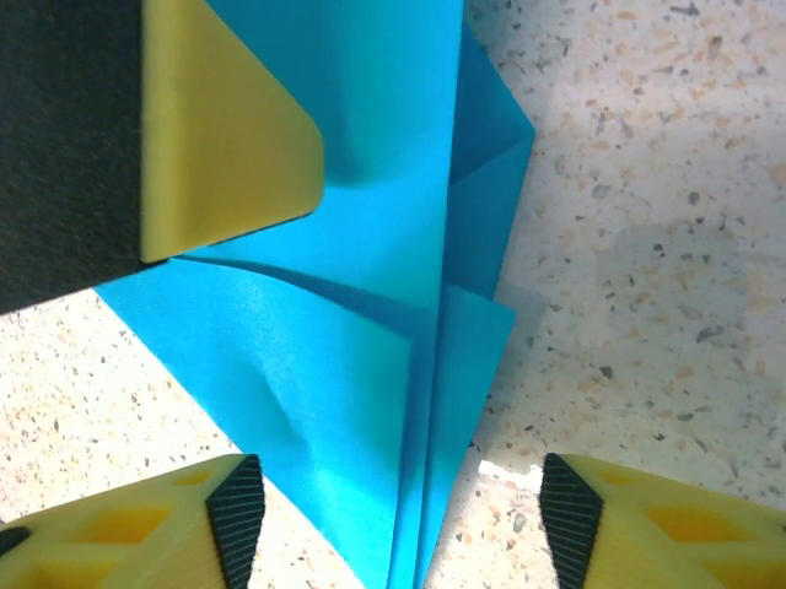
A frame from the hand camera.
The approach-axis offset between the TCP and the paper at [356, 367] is 3.5 cm.
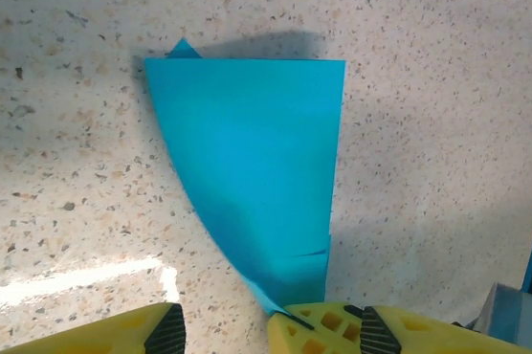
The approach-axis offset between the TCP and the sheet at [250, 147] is 9.6 cm.
